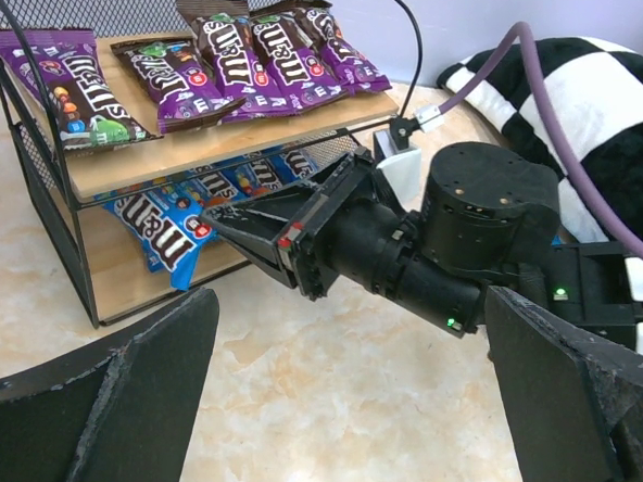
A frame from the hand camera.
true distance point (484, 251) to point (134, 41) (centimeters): 30.8
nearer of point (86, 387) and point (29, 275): point (86, 387)
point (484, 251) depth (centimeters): 24.3
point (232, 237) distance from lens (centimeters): 33.6
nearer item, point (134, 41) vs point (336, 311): point (134, 41)
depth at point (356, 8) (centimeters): 71.0
